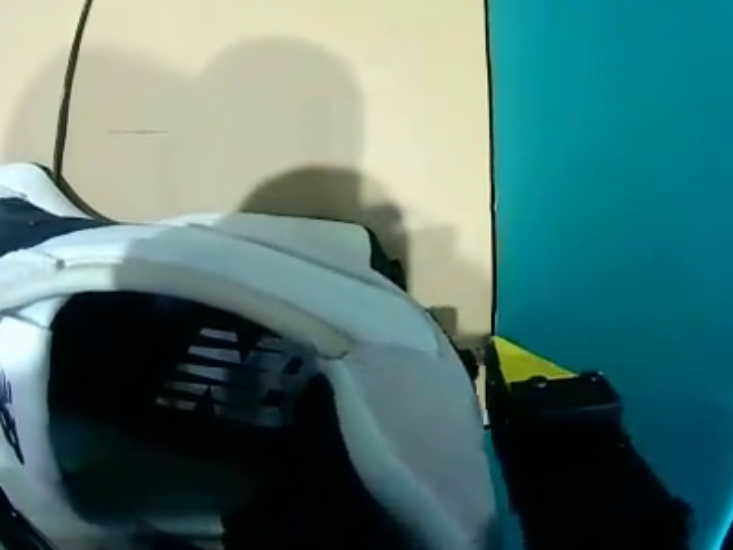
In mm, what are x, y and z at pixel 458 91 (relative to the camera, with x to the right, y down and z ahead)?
(41, -84, 161)

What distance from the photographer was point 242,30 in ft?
0.464

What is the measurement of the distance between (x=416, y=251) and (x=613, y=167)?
0.093m

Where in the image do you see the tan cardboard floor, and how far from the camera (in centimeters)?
(281, 17), 14.3 centimeters

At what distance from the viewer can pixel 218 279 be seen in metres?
0.080

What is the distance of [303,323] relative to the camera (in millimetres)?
79

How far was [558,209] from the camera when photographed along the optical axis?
12.5cm

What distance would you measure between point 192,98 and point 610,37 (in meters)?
0.160

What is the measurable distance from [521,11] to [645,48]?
0.077 m

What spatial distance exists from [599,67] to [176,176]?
16.4cm

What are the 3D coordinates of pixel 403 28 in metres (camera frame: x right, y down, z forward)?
(0.013, -0.111, 0.153)

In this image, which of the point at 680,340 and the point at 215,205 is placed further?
the point at 215,205

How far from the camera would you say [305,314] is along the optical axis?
0.260 feet

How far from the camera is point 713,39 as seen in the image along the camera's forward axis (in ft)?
0.165

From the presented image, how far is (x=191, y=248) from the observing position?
3.24 inches

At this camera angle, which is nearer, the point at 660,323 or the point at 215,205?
the point at 660,323

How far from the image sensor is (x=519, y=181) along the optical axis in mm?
148
